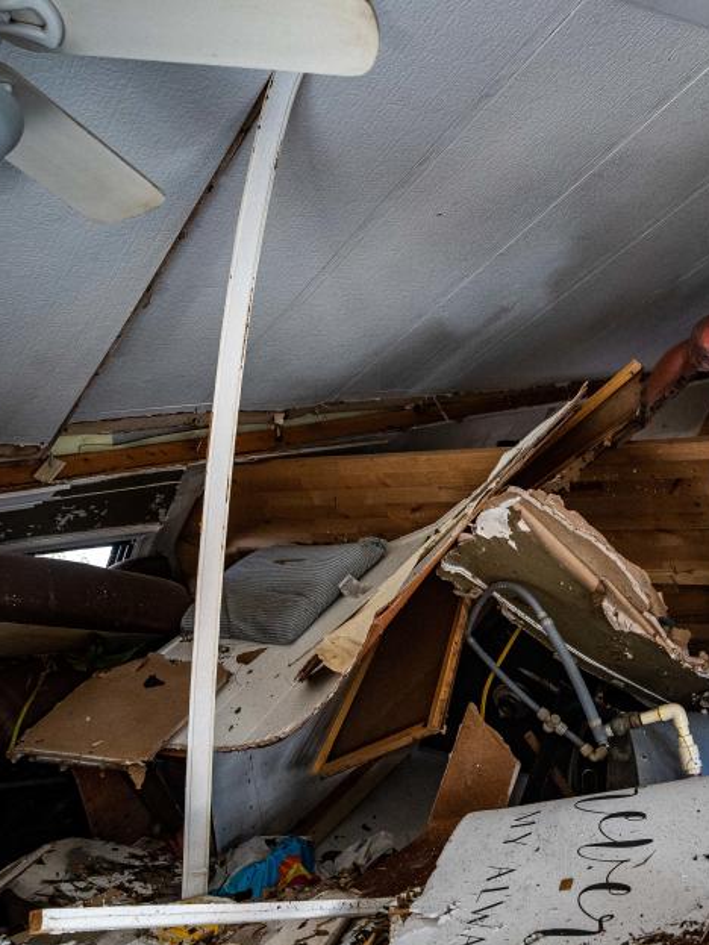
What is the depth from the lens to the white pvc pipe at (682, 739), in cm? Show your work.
Edges: (642, 711), (700, 774)
Physical span across the line of sight ~ 17.6 cm
Span in the image = sqrt((700 - 642)**2 + (774 - 711)**2) = 86 px
Focal length ~ 1060 px
Distance from the camera = focal length * physical span / span in the image = 1060 * 17.6 / 86 = 216.9 cm
